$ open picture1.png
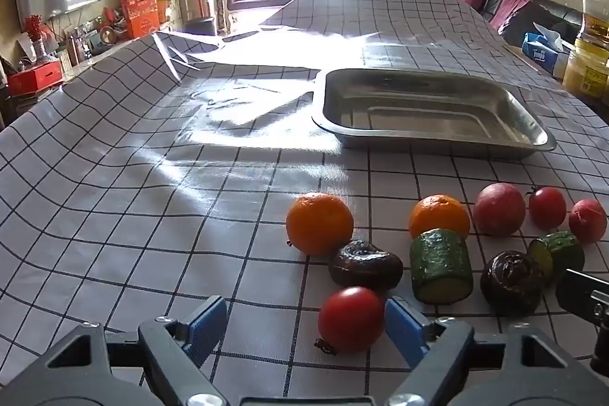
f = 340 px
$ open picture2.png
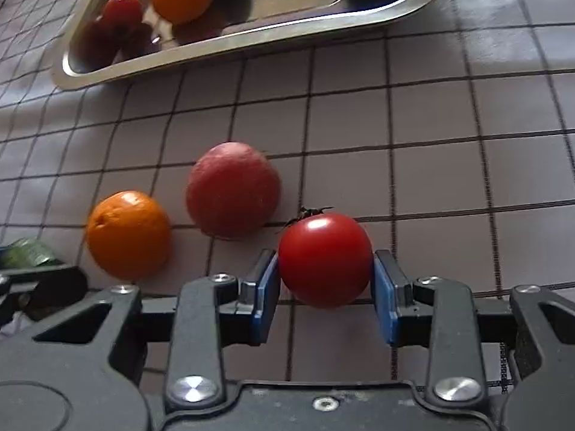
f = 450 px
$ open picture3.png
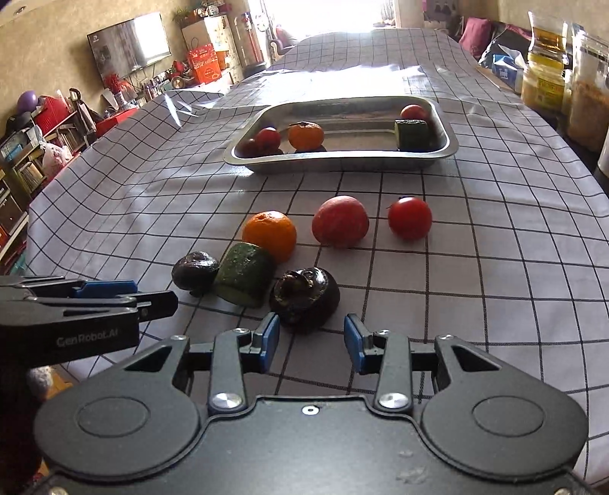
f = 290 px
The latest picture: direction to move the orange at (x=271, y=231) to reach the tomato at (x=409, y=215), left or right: right
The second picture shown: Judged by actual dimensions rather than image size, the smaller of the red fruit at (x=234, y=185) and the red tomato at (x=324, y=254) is the red tomato.
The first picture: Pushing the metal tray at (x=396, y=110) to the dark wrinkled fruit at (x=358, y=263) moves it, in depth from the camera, closer
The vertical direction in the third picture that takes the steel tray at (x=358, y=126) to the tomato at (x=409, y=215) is down.
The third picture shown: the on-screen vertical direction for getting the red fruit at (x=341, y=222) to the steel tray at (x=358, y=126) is up
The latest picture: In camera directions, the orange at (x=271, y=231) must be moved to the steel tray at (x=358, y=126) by 9 centimeters right, 15 centimeters up and 16 centimeters forward.
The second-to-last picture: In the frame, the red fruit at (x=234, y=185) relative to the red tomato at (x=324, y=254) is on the left.
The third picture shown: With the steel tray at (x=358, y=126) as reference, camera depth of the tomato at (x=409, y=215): closer.
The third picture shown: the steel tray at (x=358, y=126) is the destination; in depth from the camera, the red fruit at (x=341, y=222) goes farther
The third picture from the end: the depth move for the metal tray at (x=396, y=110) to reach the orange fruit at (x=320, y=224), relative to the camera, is closer
